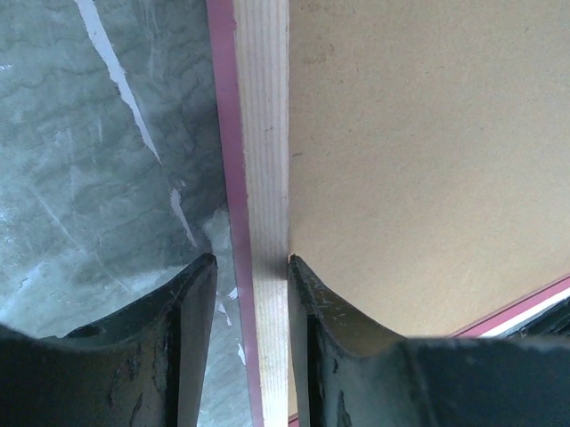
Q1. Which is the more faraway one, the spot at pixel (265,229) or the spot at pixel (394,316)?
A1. the spot at pixel (394,316)

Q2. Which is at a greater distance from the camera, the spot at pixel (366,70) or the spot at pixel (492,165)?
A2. the spot at pixel (492,165)

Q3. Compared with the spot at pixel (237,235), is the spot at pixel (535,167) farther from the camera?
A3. yep

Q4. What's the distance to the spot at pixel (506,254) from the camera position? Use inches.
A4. 10.5 inches

